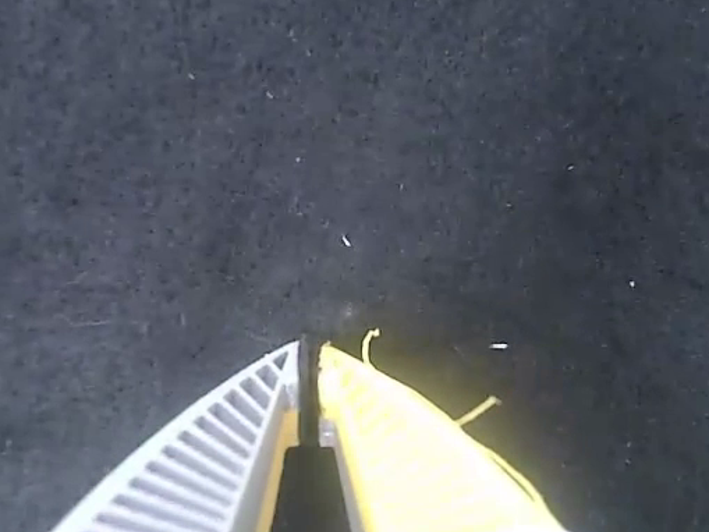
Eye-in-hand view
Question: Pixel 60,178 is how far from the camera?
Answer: 121 mm

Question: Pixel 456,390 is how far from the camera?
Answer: 131 mm

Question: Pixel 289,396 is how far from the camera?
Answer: 112 mm

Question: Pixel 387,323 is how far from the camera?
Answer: 129 mm

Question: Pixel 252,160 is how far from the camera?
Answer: 127 mm

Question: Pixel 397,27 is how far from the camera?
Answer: 131 mm

